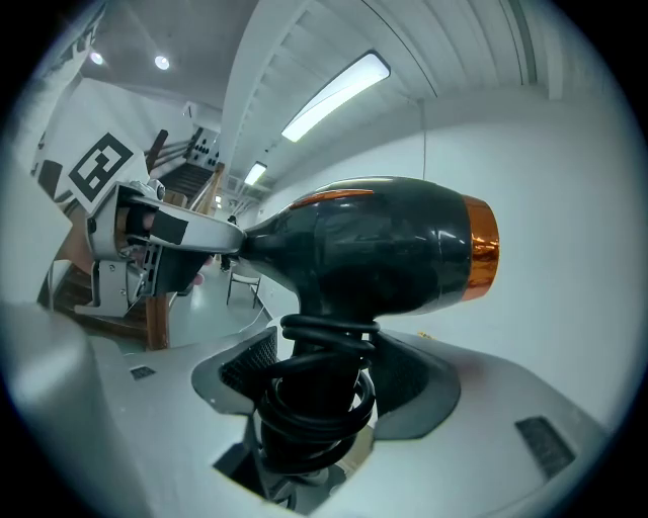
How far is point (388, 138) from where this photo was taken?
102.0 centimetres

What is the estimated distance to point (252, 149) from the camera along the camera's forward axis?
2080mm

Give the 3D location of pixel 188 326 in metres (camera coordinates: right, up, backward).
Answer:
(-1.682, -0.848, -1.432)

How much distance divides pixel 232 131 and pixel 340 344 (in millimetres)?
2538

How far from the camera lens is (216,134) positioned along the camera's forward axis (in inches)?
162.78

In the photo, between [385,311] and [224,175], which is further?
[224,175]

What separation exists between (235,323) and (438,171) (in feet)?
8.62

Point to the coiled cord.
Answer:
[316, 424]

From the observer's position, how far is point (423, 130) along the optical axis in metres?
0.78

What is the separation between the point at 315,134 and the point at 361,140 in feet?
2.35

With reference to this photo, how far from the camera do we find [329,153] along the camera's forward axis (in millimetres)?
1688

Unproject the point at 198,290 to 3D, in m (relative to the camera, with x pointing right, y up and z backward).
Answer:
(-2.225, -0.582, -2.236)

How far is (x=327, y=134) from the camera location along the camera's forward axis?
1.58 meters

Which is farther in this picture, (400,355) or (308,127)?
(308,127)

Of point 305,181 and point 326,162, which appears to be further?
point 305,181

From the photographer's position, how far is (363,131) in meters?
1.26

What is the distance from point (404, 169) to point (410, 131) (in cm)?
36.8

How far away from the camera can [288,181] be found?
2634mm
